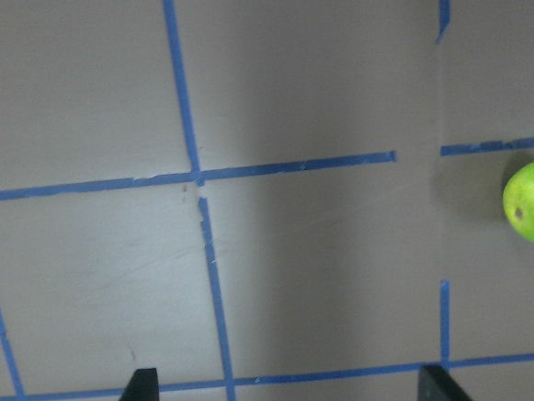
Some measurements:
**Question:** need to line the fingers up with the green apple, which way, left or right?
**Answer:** Right.

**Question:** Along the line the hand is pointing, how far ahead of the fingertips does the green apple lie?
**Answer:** 0.226 m.

